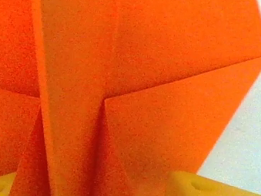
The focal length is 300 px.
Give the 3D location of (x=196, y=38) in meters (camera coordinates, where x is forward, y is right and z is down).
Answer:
(0.100, 0.021, -0.019)

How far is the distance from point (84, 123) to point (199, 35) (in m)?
0.047

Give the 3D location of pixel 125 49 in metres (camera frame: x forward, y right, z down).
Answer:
(0.094, -0.002, -0.015)

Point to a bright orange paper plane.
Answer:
(78, 44)

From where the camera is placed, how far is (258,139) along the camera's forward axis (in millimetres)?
119

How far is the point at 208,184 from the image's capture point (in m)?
0.084

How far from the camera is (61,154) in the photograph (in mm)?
80

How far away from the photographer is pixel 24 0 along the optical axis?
8.6cm

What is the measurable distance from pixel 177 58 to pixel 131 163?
0.117ft

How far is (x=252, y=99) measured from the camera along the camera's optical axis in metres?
0.116

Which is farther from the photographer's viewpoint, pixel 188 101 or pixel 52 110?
pixel 188 101

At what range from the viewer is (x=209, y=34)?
0.332 feet

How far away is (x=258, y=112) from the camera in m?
0.117

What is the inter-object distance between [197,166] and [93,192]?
3.5 cm

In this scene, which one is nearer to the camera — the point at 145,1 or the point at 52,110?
the point at 52,110

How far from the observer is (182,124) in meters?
0.100
